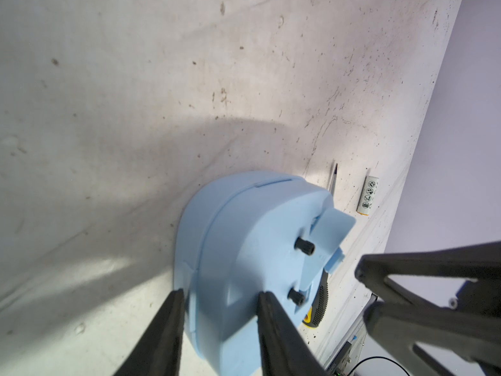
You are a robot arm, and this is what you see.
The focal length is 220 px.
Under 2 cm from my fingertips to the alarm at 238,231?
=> no
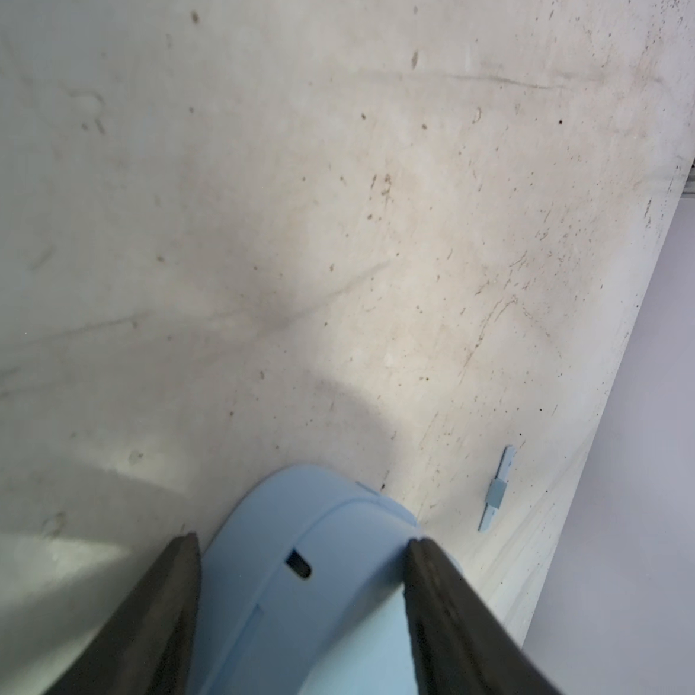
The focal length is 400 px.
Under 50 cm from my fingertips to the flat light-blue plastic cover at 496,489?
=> yes
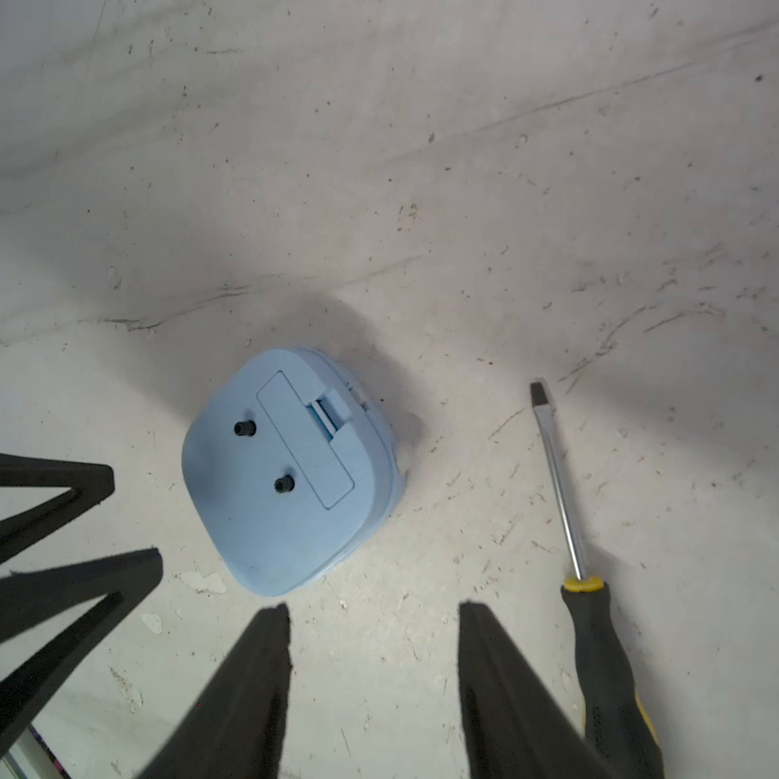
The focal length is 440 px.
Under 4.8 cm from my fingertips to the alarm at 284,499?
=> no
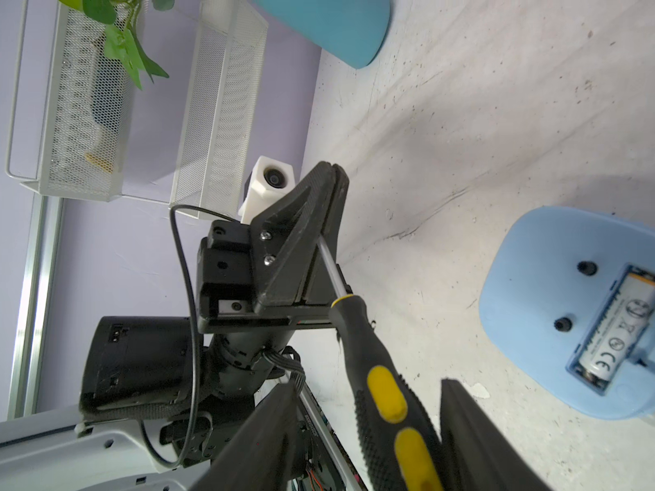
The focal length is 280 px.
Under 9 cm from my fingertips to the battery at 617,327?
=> no
